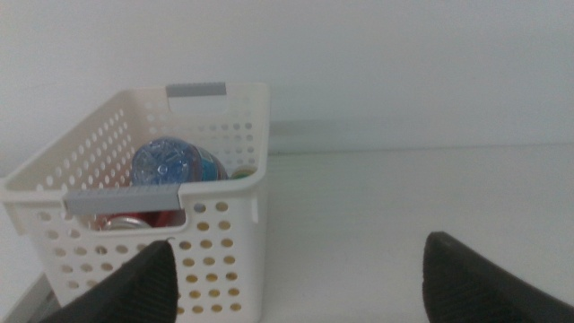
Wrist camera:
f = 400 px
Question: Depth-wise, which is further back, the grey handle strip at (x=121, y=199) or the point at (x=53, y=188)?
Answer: The point at (x=53, y=188) lies farther out.

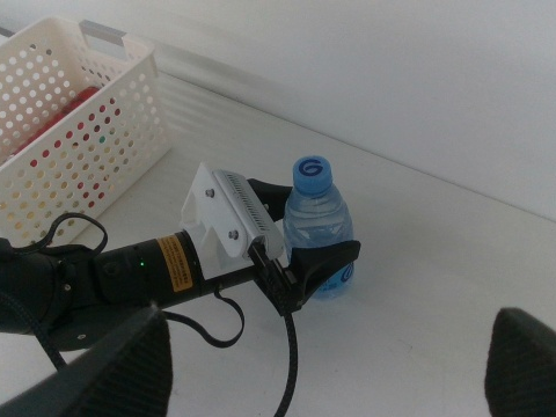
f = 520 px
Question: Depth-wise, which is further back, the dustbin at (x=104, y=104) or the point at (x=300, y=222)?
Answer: The dustbin at (x=104, y=104) lies farther out.

